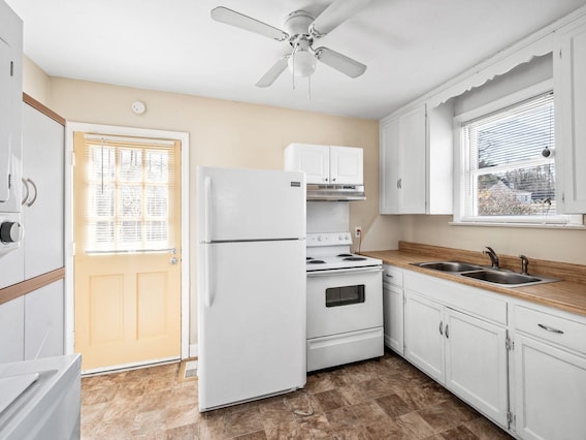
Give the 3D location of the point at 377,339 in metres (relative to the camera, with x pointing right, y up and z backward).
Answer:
(0.78, -1.10, -2.70)

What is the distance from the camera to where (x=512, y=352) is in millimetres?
1669

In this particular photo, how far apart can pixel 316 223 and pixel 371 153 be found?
1139 mm

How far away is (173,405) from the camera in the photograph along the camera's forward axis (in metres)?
2.11

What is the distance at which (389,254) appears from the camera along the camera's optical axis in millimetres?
3246

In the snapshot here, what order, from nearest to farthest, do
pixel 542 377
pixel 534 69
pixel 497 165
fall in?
pixel 542 377, pixel 534 69, pixel 497 165

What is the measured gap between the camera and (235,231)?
2.06 metres

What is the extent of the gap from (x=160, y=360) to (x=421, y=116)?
337cm

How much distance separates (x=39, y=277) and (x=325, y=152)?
2.35 m

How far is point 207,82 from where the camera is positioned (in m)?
2.57

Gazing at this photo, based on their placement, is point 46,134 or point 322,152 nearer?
point 46,134

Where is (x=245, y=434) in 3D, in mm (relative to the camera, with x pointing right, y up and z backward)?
(-292, -1313, -1811)

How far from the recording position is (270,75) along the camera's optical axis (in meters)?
1.95

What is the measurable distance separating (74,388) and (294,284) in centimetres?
152

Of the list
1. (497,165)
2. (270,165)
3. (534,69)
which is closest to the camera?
(534,69)

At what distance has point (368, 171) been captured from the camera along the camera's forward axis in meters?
3.49

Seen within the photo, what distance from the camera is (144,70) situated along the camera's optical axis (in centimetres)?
237

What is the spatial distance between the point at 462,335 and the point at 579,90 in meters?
1.63

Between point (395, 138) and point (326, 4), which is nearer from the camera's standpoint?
point (326, 4)

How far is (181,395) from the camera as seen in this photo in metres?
2.24

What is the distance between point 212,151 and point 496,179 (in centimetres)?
261

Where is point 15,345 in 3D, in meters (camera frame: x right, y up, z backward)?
(-1.33, -0.60, -1.44)

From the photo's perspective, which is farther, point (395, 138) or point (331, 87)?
point (395, 138)
